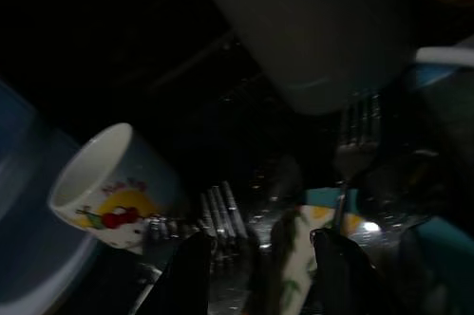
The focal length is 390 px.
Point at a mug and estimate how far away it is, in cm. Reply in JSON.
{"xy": [116, 184], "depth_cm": 26.7}
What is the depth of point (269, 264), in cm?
20.0
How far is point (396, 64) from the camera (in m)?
0.271
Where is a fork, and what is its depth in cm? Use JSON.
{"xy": [361, 118], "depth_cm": 25.6}
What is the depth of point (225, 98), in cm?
41.1
